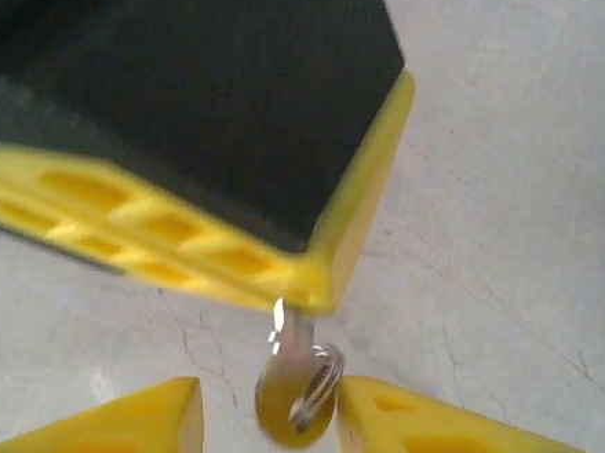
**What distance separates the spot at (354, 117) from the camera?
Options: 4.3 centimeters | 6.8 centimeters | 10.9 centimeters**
6.8 centimeters

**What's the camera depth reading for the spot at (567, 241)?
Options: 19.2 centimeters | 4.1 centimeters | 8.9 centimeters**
19.2 centimeters

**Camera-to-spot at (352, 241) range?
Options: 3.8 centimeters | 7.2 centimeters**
7.2 centimeters

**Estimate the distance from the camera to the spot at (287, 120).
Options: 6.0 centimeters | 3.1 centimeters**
6.0 centimeters

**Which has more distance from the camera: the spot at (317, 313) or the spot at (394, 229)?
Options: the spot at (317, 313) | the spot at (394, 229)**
the spot at (394, 229)

